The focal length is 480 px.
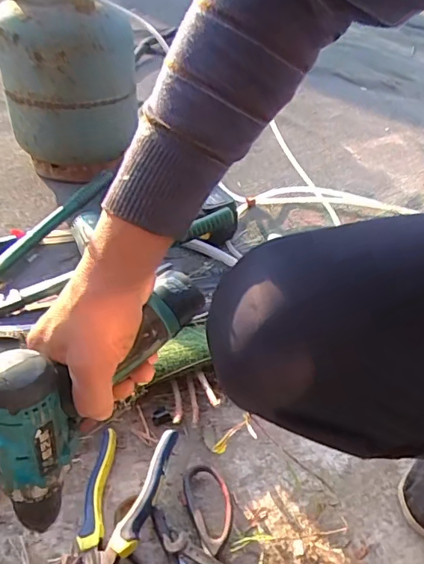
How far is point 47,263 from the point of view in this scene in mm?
788

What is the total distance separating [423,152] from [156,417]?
1.061m

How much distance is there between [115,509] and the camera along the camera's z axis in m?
0.494

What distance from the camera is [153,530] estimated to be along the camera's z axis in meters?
0.483

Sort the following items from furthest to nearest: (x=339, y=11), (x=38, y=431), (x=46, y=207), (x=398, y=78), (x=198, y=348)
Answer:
1. (x=398, y=78)
2. (x=46, y=207)
3. (x=198, y=348)
4. (x=38, y=431)
5. (x=339, y=11)

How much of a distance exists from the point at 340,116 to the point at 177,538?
1242 mm

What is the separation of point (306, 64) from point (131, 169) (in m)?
0.141

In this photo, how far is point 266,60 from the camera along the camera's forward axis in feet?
1.031

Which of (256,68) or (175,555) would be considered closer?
(256,68)

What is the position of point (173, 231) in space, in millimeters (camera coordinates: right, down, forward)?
(-27, -36, 350)

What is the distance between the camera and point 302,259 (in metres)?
0.310

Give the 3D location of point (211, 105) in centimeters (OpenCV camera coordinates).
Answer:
(0.0, -11.5, 32.0)

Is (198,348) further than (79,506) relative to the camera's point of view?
Yes

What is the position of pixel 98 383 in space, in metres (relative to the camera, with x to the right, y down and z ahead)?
(-0.079, 0.071, 0.339)

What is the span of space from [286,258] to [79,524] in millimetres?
364

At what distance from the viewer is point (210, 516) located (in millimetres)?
500

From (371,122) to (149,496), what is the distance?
1261 millimetres

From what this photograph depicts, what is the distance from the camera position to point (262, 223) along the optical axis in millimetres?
917

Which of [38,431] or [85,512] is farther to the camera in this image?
[85,512]

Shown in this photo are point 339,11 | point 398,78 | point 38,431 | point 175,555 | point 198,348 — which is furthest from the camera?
point 398,78

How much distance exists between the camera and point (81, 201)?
88.9cm

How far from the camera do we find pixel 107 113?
90.2cm

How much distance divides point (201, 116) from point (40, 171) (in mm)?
802
